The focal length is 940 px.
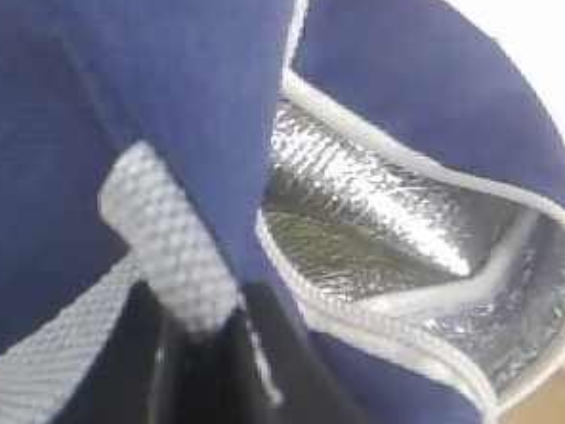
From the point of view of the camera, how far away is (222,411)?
0.103 m

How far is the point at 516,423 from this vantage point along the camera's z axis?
1.369 meters

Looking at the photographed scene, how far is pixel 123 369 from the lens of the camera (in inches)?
3.69

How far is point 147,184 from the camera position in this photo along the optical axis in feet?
0.340

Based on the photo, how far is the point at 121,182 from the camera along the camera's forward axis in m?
0.104

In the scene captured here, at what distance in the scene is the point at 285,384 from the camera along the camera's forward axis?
0.093 m

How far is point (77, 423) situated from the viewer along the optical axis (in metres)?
0.084

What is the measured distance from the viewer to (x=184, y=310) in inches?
4.09
